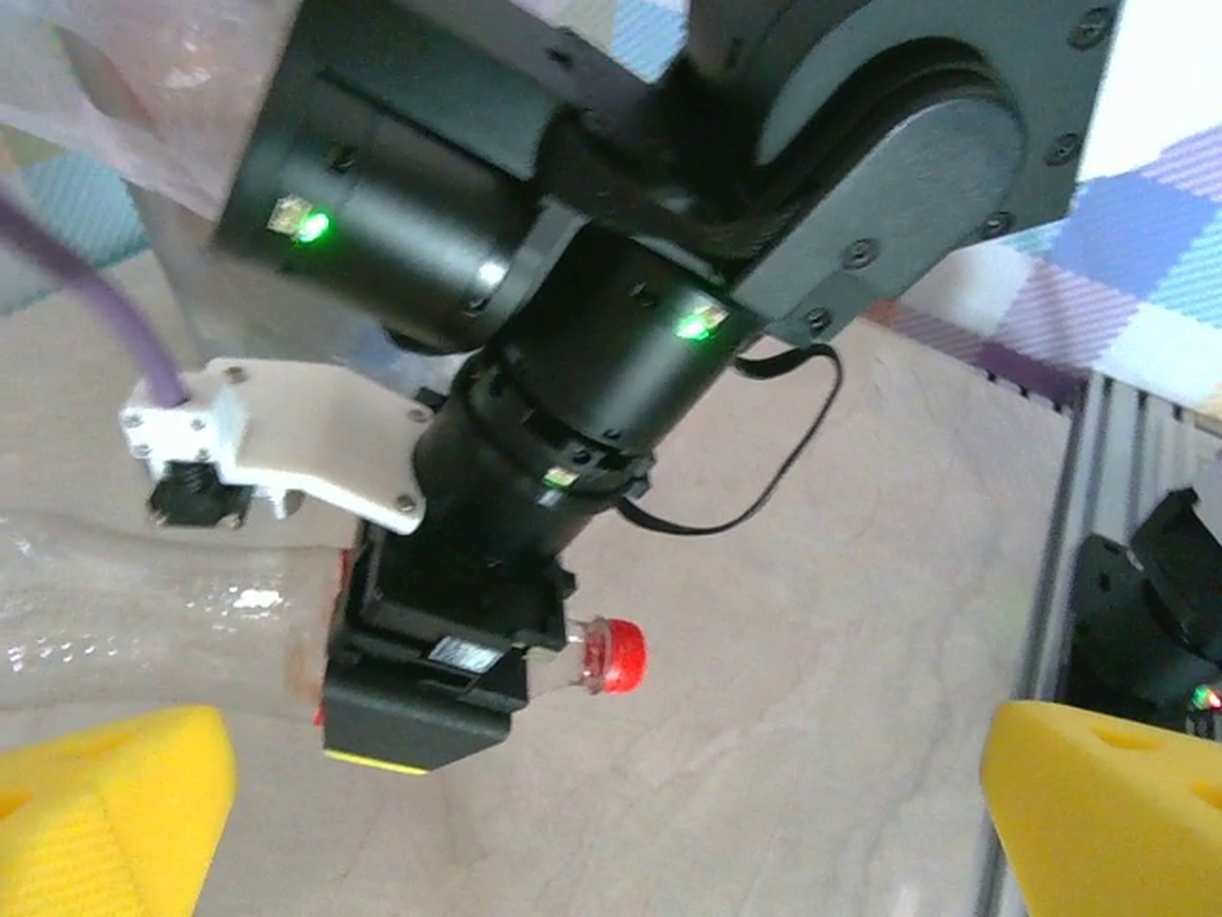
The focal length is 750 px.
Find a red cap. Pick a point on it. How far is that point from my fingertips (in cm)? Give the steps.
Where the fingertips would meet: pixel (606, 744), depth ≈ 9.3 cm
Red cap: pixel (625, 660), depth ≈ 30.6 cm
Ahead = object depth - fingertip depth = 30.6 - 9.3 = 21.3 cm
Right of the fingertips ≈ 1.0 cm
Down from the fingertips ≈ 4.6 cm
Total distance = √(ahead² + right² + down²) = √(21.3² + 1.0² + 4.6²) = 21.8 cm
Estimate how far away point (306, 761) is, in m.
0.36
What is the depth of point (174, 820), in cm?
8.2
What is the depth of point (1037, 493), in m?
0.56
